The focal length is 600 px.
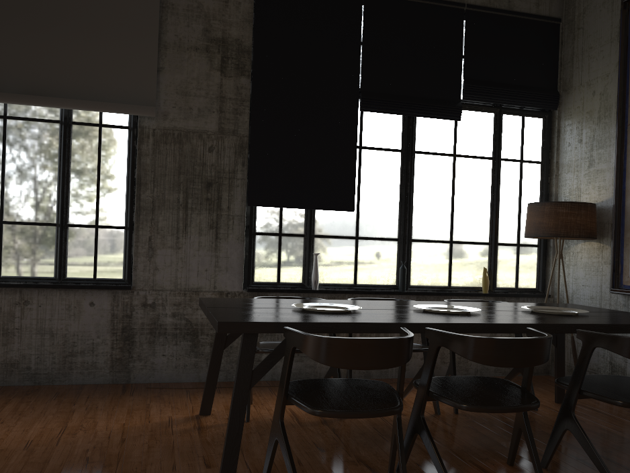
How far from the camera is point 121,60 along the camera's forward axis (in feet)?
19.9

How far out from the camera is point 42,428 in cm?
452

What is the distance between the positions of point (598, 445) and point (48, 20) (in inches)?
246

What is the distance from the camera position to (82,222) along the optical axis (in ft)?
19.9

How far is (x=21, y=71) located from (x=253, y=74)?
2.29 metres

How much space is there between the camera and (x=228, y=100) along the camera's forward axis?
6.36 meters

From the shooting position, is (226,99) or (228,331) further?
(226,99)

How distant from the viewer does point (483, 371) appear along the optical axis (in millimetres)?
7104

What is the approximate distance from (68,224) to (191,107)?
68.1 inches

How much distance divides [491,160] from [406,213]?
1.30 metres

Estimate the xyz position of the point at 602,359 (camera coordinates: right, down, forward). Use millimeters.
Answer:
(3147, 1351, 6501)

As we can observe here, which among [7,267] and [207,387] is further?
[7,267]

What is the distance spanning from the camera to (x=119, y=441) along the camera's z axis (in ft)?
14.1

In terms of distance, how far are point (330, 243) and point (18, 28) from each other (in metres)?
3.81

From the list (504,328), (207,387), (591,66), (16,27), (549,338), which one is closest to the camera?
(549,338)

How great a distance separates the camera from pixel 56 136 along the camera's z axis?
6.02 metres

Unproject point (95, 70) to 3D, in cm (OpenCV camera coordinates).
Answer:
(-219, -166, 599)

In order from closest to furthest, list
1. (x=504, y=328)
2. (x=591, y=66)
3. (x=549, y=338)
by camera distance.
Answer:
1. (x=549, y=338)
2. (x=504, y=328)
3. (x=591, y=66)

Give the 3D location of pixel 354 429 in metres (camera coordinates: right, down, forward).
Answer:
(0.32, 1.57, 4.79)

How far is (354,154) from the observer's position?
22.1ft

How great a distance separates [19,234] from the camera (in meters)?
5.92

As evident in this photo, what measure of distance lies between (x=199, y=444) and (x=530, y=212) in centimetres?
435

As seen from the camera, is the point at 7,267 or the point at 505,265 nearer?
the point at 7,267
